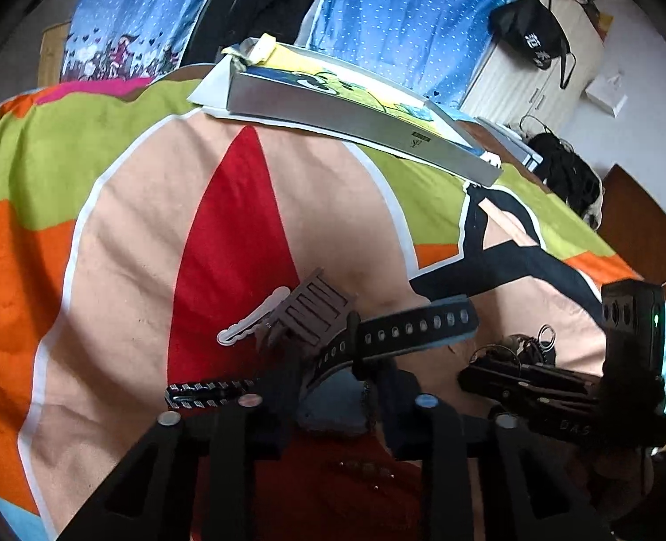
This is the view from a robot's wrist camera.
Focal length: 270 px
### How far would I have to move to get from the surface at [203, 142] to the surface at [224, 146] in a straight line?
around 1.8cm

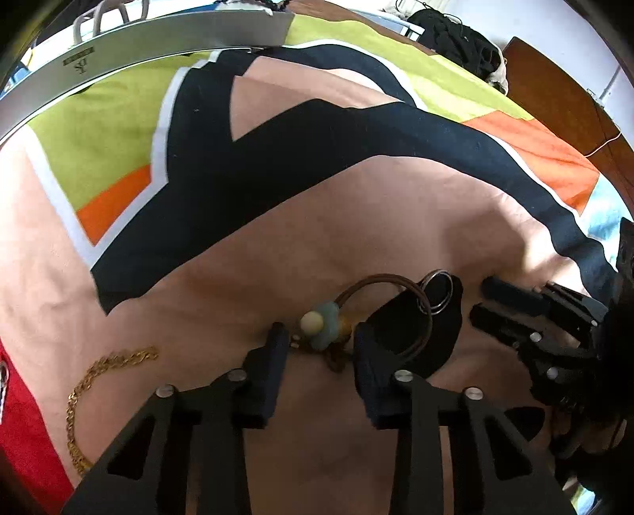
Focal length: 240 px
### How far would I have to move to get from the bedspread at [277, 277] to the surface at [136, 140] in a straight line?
around 10.3cm

